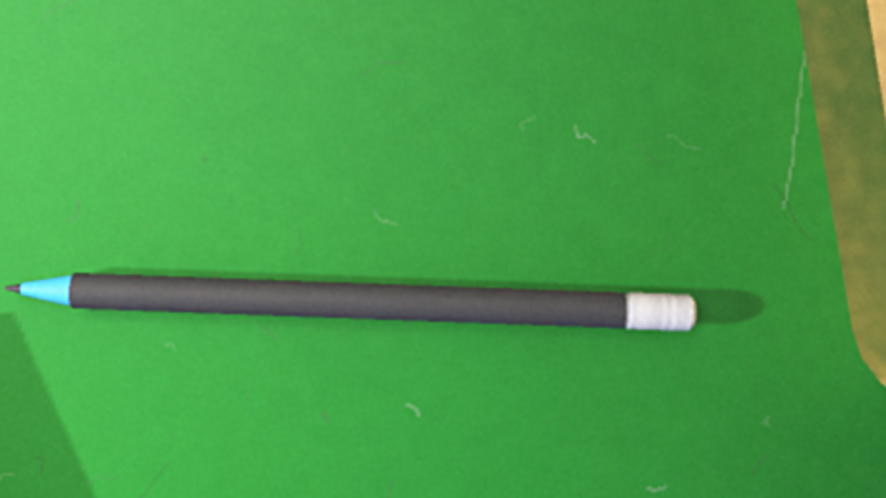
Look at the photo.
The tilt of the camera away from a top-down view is 11 deg.
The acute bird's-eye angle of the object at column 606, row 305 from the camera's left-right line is 2 deg.
